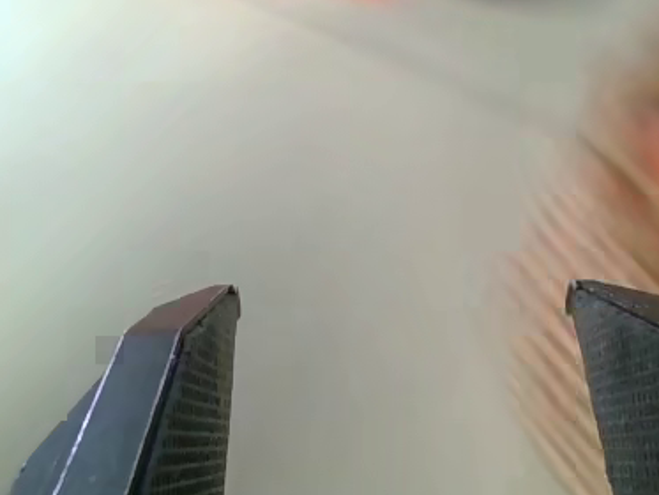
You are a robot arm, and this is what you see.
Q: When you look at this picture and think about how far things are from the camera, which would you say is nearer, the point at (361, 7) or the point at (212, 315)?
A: Looks like the point at (212, 315).
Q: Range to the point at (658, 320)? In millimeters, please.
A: I'd estimate 78 millimetres.
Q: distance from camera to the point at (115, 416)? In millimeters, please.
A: About 67 millimetres.
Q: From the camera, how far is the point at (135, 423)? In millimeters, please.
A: Looks like 66 millimetres.
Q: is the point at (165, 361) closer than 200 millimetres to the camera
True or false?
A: True
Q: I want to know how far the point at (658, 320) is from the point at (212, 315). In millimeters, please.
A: They're about 52 millimetres apart.
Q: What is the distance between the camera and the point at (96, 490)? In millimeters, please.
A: It's 59 millimetres away.
